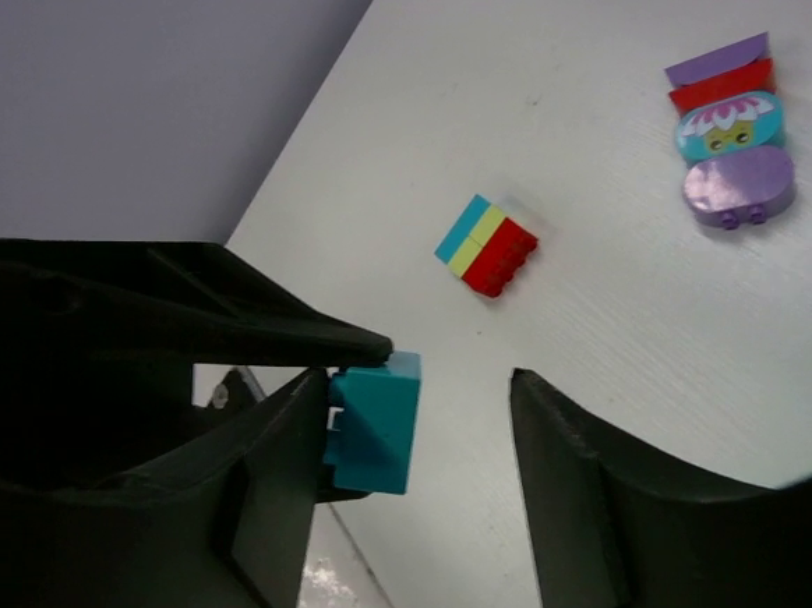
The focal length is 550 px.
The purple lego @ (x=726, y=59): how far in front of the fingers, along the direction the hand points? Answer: Looks like 10.9 inches.
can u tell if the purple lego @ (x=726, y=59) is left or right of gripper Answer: I'm going with right.
